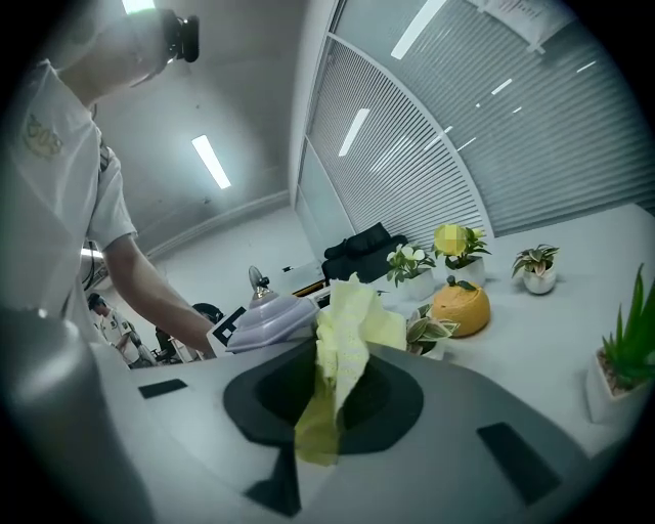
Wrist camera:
lens-to-point at <365, 234> distance: 3.7 feet
the point at <265, 239> depth estimate: 11.9 feet
Euclidean distance the point at <253, 252> to the point at <195, 181>: 6.5 feet
depth at the point at <333, 129>: 3.7 feet
the point at <214, 298> compared to the point at <381, 210>, nearer: The point at <381, 210>
camera depth of the point at <253, 252>: 11.6 feet
the point at <195, 181> camera range: 6.9 feet
the point at <381, 210> → the point at <265, 239> length: 10.5 feet
